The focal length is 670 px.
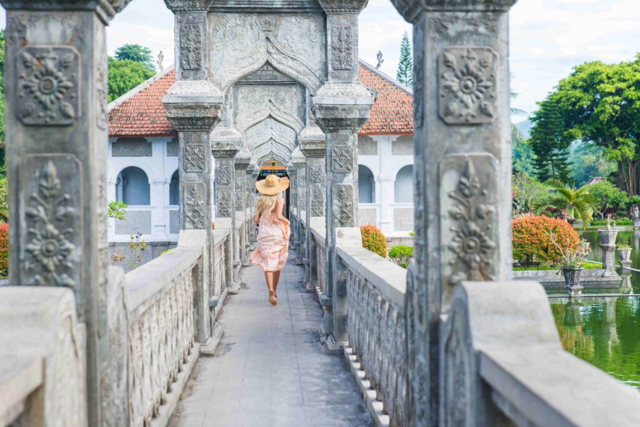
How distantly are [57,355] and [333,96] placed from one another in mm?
5520

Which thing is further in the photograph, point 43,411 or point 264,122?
point 264,122

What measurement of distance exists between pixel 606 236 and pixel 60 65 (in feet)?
53.6

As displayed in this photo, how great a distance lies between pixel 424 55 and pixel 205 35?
5.38 meters

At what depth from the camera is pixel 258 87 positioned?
1380cm

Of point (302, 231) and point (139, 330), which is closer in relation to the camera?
point (139, 330)

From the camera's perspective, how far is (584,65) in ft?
162

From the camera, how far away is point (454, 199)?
297 cm

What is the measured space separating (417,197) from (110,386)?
1.65 meters

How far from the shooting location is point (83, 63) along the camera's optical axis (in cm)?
293

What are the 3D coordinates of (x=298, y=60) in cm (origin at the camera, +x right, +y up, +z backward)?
(-26, 188, -828)

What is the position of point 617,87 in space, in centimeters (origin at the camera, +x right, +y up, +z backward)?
(2024, 860, -4584)

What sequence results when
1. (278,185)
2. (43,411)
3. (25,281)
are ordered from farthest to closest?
1. (278,185)
2. (25,281)
3. (43,411)

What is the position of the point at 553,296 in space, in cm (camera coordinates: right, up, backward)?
(513, -183, -1482)

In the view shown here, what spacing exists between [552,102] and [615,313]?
39.6 metres

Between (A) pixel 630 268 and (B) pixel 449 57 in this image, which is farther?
(A) pixel 630 268

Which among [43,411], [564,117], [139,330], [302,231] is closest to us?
[43,411]

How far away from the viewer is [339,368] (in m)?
6.06

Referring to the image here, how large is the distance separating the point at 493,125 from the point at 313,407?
2744 millimetres

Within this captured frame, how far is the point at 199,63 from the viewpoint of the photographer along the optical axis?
308 inches

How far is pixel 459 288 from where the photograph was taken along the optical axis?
267 centimetres

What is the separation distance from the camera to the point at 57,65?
2.91m

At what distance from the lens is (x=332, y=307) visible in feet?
23.3
